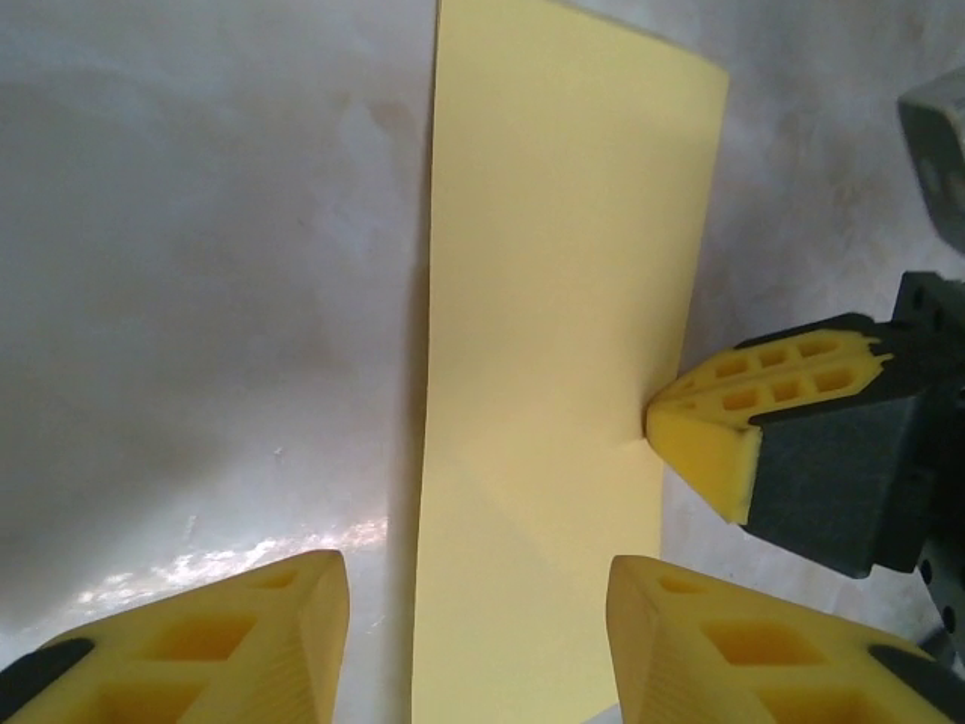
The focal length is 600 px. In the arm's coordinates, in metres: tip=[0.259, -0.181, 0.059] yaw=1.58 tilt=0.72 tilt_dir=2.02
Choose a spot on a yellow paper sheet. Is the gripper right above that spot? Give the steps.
Yellow paper sheet: at (575, 144)
Spot straight below the gripper: (345, 494)
Offset right in the image ≈ 0.066 m
Offset up in the image ≈ 0.080 m
Image right, in the arm's axes = (cos(yaw), sin(yaw)) = (cos(1.58), sin(1.58)) = (-0.009, 1.000)
Image up, in the arm's axes = (-sin(yaw), cos(yaw)) = (-1.000, -0.009)
Move = offset right × image right + offset up × image up = 0.066 × (-0.009, 1.000) + 0.080 × (-1.000, -0.009) = (-0.081, 0.065) m
Target = tip + move = (0.259, -0.181) + (-0.081, 0.065) = (0.178, -0.116) m
Length of the move = √((-0.081)² + 0.065²) = 0.104 m
Lined up (within 0.02 m)? 0.104 ≥ 0.02, so no
